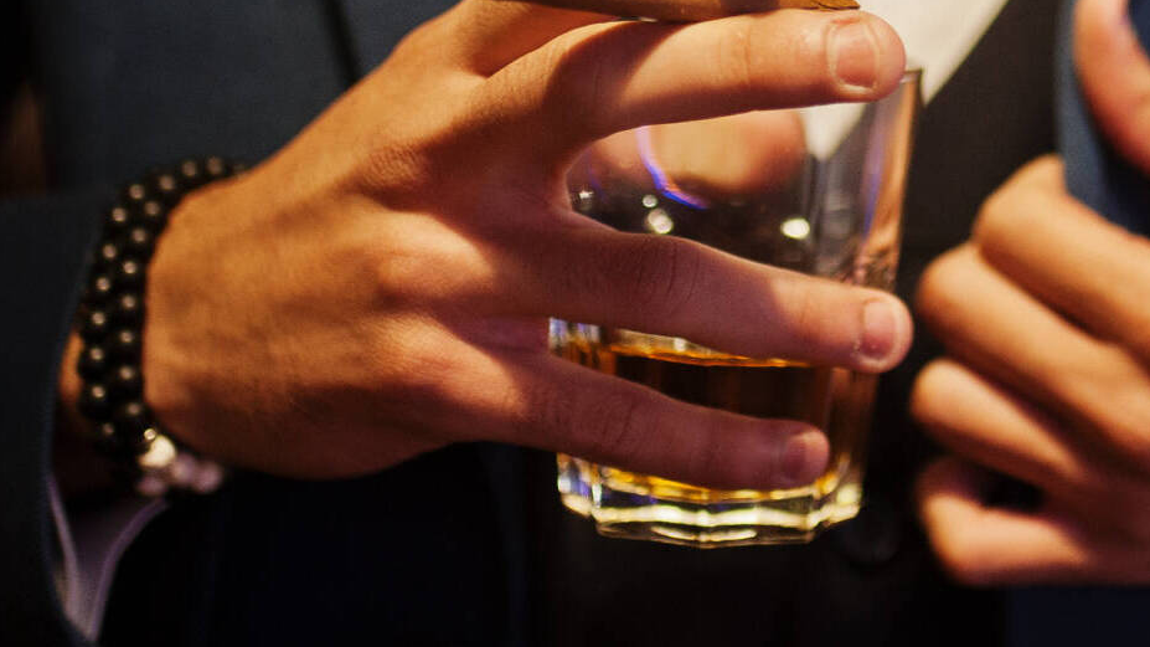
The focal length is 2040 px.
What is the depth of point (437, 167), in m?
0.395
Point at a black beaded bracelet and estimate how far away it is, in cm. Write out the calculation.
Position in the image: (127, 335)
Edges: (135, 488), (144, 175)
Size in the image = √((144 - 135)² + (488 - 175)²) = 313 px
Physical size ≈ 7.5 cm
Distance from the camera = focal length · physical size / size in the image = 2040 · 7.5 / 313 = 48.9 cm
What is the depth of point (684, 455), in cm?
40.3
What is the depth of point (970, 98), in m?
0.540
